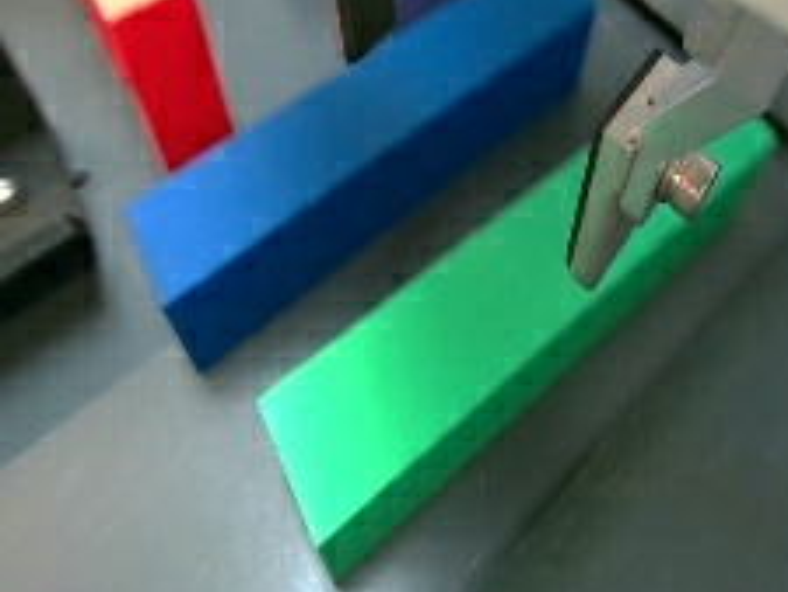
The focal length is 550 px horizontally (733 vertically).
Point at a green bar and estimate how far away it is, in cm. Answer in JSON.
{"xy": [379, 418], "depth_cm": 15.7}
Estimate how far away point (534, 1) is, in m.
0.242
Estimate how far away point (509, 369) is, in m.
0.165
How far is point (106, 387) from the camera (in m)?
0.197
